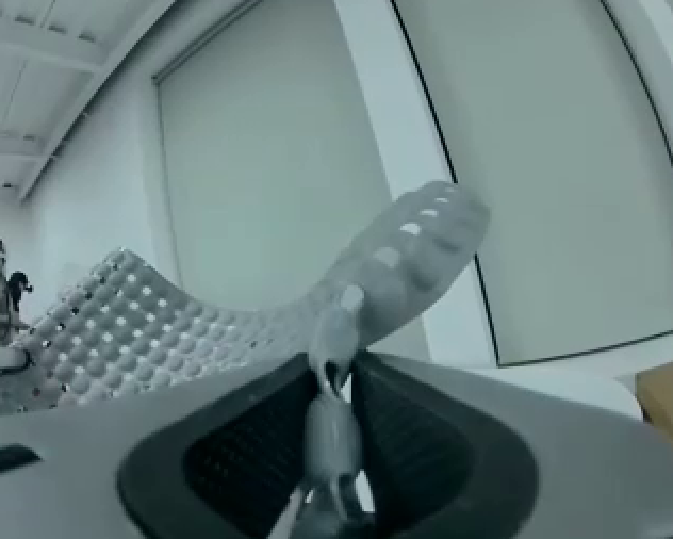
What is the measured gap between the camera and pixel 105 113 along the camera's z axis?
2.123 m

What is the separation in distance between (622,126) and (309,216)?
131.7 cm

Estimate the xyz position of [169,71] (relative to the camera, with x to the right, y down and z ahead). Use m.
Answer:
(-1.202, -1.354, 1.838)

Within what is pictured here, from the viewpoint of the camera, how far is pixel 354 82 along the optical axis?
1.241 m

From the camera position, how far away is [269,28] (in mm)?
1392

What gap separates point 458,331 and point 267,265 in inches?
38.88

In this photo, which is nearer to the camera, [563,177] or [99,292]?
[99,292]

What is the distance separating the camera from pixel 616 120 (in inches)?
32.68

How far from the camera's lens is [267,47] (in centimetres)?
141.8

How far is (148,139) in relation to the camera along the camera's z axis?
6.258 ft

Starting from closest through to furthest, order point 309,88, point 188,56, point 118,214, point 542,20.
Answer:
point 542,20
point 309,88
point 188,56
point 118,214

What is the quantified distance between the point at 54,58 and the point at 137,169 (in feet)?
3.506

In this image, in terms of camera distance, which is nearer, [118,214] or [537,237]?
[537,237]

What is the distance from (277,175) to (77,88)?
7.811ft

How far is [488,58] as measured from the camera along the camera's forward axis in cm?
97.8

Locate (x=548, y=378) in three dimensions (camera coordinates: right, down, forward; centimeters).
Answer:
(64.7, 35.9, 90.9)

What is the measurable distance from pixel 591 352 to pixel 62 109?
432.0cm

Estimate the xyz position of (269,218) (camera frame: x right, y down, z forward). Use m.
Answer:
(-0.342, -0.254, 1.604)

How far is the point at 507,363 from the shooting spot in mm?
1190

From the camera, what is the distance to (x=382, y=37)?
1.015 metres

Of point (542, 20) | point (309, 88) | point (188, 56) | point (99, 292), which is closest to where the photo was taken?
point (99, 292)

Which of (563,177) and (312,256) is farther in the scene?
(312,256)

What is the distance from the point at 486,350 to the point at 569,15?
4.123ft
